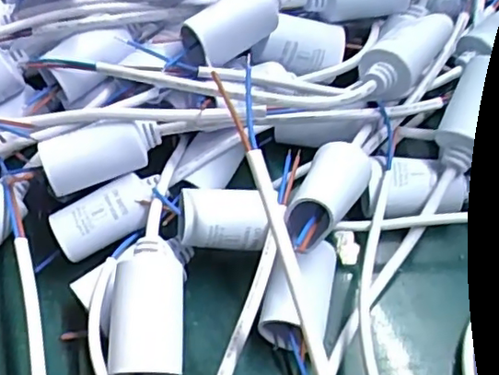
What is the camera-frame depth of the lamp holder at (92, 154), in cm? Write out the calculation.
Opposite edges: (44, 172), (158, 133)
Physical span across the view ≈ 5.3 cm
Span in the image = sqrt((158 - 44)^2 + (172 - 133)^2) = 120 px
Focal length ≈ 630 px
Depth = focal length * physical span / span in the image = 630 * 5.3 / 120 = 27.8 cm
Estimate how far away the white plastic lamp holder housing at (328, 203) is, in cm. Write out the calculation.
Opposite edges: (354, 144), (299, 251)
Physical span across the view ≈ 4.9 cm
Span in the image = sqrt((354 - 299)^2 + (251 - 144)^2) = 120 px
Depth = focal length * physical span / span in the image = 630 * 4.9 / 120 = 25.7 cm
